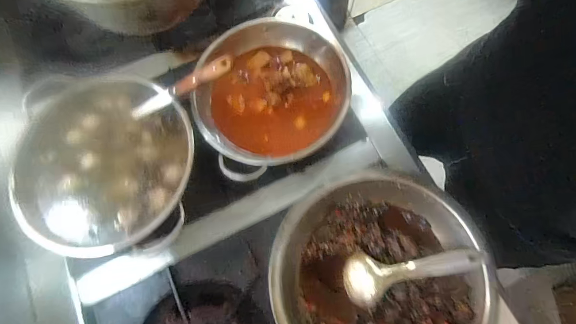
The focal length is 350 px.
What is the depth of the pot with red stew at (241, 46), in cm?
61.9
